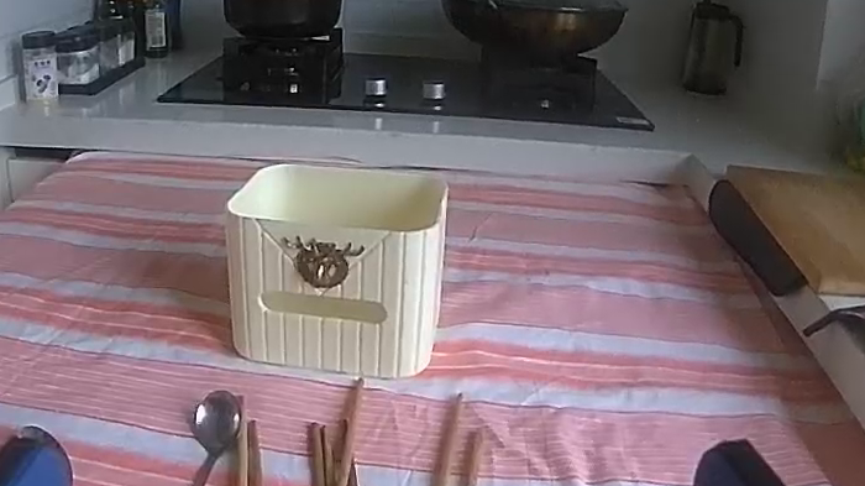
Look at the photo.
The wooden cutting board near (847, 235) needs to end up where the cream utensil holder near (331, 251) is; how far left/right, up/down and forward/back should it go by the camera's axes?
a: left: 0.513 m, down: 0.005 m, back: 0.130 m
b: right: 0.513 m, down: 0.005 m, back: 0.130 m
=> a
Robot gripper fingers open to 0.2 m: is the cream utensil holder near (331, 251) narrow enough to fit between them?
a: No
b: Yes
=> b
